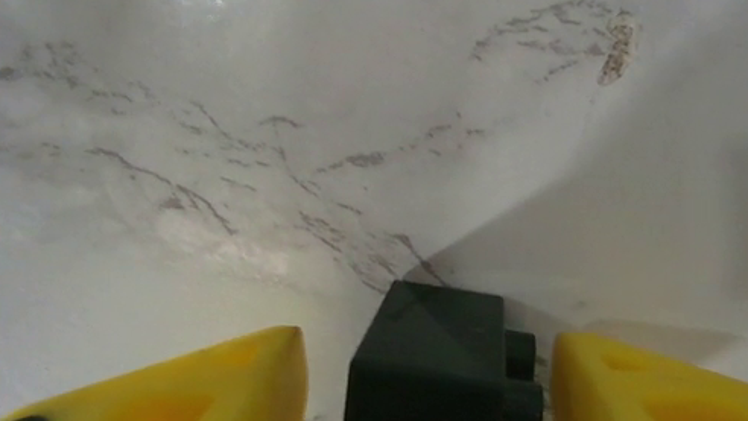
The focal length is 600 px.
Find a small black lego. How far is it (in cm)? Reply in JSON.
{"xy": [435, 400], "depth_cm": 7.2}
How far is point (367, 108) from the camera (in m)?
0.102
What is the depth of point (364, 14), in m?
0.100
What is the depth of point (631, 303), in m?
0.099
